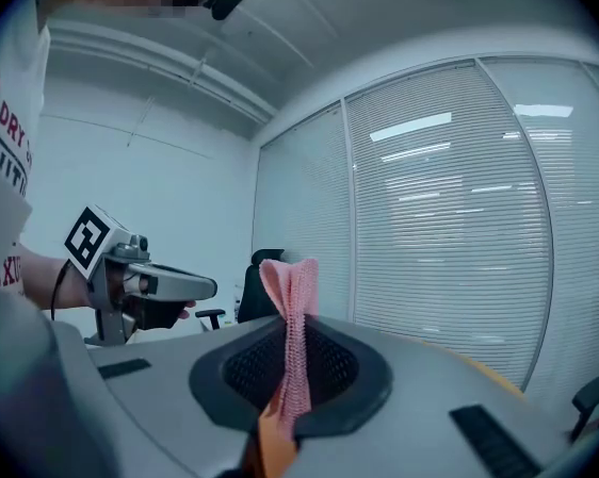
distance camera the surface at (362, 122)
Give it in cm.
Around 99.8 cm.

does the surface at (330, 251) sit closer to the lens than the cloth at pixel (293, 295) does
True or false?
false

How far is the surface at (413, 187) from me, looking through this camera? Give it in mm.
That's 774 mm.

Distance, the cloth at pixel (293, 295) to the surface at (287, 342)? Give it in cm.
I get 3.2 cm.

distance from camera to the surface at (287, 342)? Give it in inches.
It's about 3.7 in away.

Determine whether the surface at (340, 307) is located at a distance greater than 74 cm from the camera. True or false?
true

